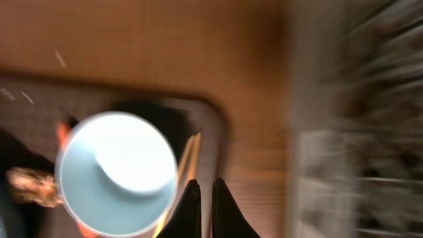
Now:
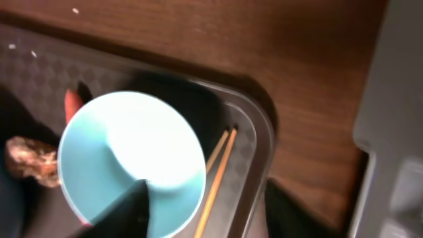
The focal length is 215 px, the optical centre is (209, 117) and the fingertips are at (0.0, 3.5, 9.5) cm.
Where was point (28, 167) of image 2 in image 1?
[29, 193]
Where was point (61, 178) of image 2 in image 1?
[63, 193]
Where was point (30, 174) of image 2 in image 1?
[31, 199]
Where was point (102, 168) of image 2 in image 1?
[95, 183]
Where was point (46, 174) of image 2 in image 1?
[47, 197]
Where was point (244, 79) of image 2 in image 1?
[202, 94]
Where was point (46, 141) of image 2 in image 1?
[44, 168]
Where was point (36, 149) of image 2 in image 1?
[36, 176]
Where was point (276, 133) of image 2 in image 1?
[232, 132]
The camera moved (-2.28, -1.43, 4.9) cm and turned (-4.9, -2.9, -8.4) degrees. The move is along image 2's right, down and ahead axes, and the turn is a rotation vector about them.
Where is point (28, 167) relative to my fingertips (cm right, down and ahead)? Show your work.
Same point in image 1: (29, 193)
Lens distortion: small
Corrected for the turn = (29, 193) rotated by (4.9, 2.9, 8.4) degrees = (43, 146)
Parallax in y = 146 - 167 = -21 px
Pixels from centre = 146 - 117 = 29 px
Depth = (focal length × move down - pixels from centre × move ahead) / parallax = (215 × (-1.43) - 29 × 4.9) / (-21) = (-307.45 - 142.1) / (-21) = -449.55 / (-21) = 21.4 cm
Right of the camera ≈ -18.3 cm
Down from the camera ≈ 5.0 cm
Offset = (right, down, depth) - fingertips = (-18.3, 5.0, 21.4) - (0.0, 3.5, 9.5) = (-18.3, 1.5, 11.9) cm
Is that point where the fingertips would close? no
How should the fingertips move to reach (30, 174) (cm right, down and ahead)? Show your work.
Same point in image 1: (31, 199)
Lens distortion: small
Corrected for the turn = (31, 199) rotated by (4.9, 2.9, 8.4) degrees = (44, 152)
Parallax in y = 152 - 174 = -22 px
Pixels from centre = 152 - 117 = 35 px
Depth = (focal length × move down - pixels from centre × move ahead) / parallax = (215 × (-1.43) - 35 × 4.9) / (-22) = (-307.45 - 171.5) / (-22) = -478.95 / (-22) = 21.8 cm
Right of the camera ≈ -18.4 cm
Down from the camera ≈ 5.8 cm
Offset = (right, down, depth) - fingertips = (-18.4, 5.8, 21.8) - (0.0, 3.5, 9.5) = (-18.4, 2.3, 12.3) cm
Is that point where the fingertips would close? no
